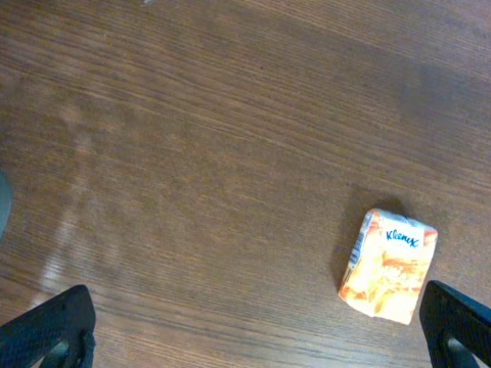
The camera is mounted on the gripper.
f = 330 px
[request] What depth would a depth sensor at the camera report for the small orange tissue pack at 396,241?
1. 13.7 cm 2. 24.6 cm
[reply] 2.
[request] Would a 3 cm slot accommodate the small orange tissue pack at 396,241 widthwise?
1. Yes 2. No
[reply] 2.
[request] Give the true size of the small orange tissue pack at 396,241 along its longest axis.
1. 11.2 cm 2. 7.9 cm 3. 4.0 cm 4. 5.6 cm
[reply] 2.
